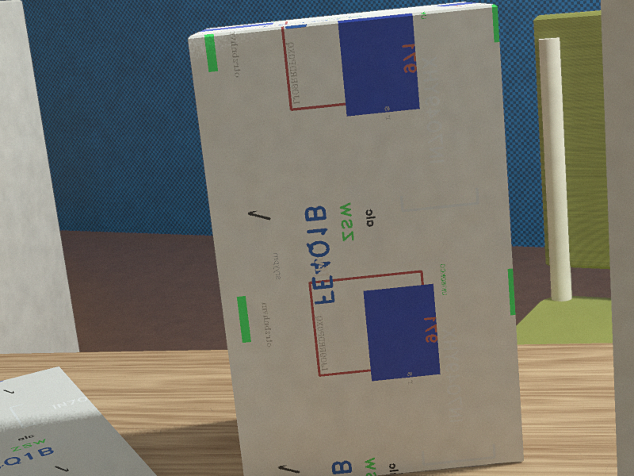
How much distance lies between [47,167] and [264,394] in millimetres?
2107

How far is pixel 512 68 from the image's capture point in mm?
3349

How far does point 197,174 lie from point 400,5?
109.9 centimetres

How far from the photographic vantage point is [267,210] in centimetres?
34.4

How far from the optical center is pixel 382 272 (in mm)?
350

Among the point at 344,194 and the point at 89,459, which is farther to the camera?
the point at 89,459

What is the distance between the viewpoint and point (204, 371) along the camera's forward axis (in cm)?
48.9

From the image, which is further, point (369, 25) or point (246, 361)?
point (246, 361)

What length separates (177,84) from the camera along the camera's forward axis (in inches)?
158.15

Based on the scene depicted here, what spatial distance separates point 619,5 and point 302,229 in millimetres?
179

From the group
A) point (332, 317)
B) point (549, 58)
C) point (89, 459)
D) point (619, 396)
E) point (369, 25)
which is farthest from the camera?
point (549, 58)

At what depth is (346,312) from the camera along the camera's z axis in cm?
35.3

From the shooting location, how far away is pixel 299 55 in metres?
0.332

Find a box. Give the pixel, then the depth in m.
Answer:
(363, 239), 0.347 m

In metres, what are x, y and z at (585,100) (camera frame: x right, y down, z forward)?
(0.354, -0.181, 1.362)

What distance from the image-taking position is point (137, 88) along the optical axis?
4117 millimetres

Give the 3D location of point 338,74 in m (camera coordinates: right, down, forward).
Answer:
(0.007, -0.053, 0.334)

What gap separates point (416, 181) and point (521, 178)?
315.8 centimetres
